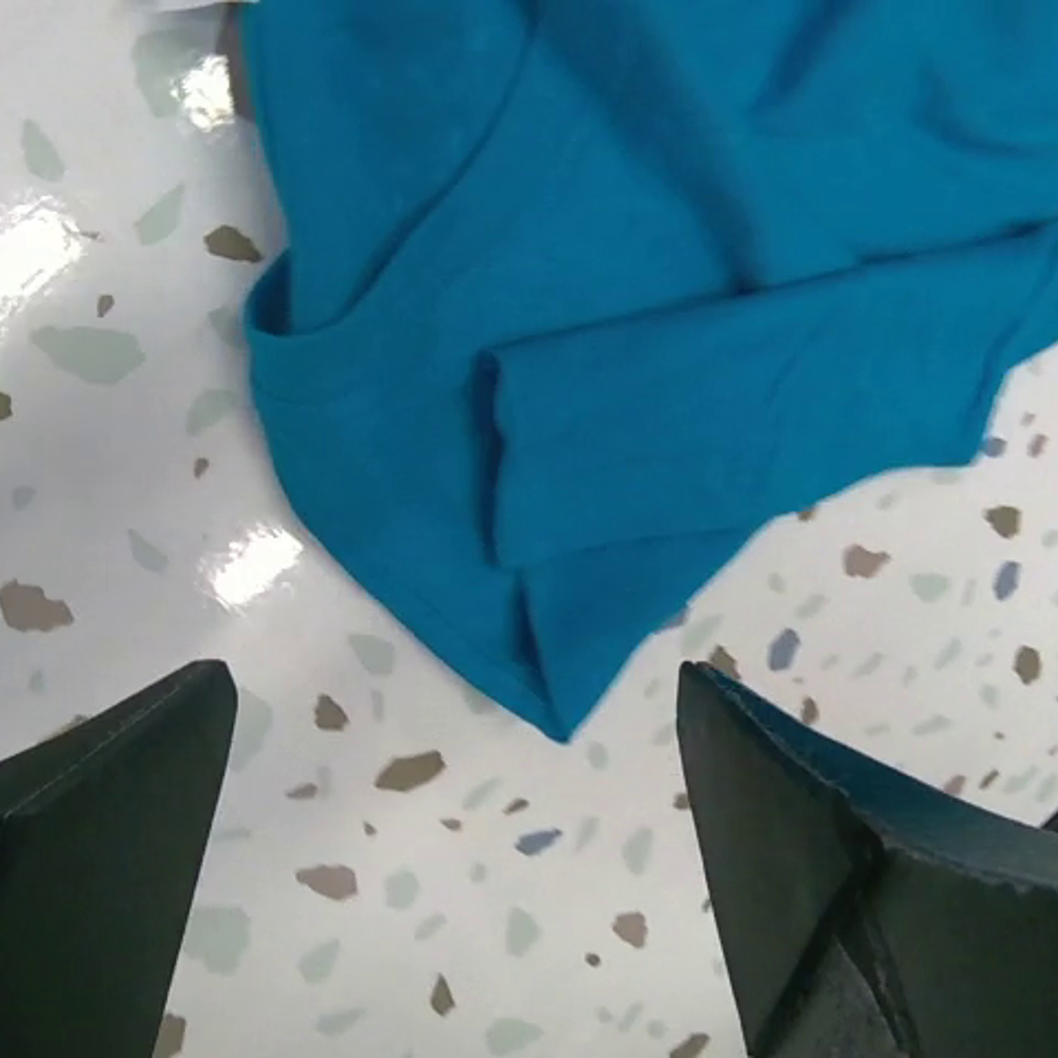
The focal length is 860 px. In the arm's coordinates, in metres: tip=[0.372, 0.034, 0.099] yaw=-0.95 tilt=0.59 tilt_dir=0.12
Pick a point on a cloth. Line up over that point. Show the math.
Cloth: pixel (644, 274)
Where the gripper would land: (368, 534)
Offset right in the image ≈ 0.077 m
Offset up in the image ≈ 0.063 m
Image right, in the arm's axes = (cos(yaw), sin(yaw)) = (cos(-0.95), sin(-0.95)) = (0.582, -0.813)
Image up, in the arm's axes = (-sin(yaw), cos(yaw)) = (0.813, 0.582)
Move = offset right × image right + offset up × image up = 0.077 × (0.582, -0.813) + 0.063 × (0.813, 0.582) = (0.096, -0.026) m
Target = tip + move = (0.372, 0.034) + (0.096, -0.026) = (0.468, 0.008) m
Length of the move = √(0.096² + (-0.026)²) = 0.099 m
Lined up to begin with (within 0.02 m)? 0.099 ≥ 0.02, so no
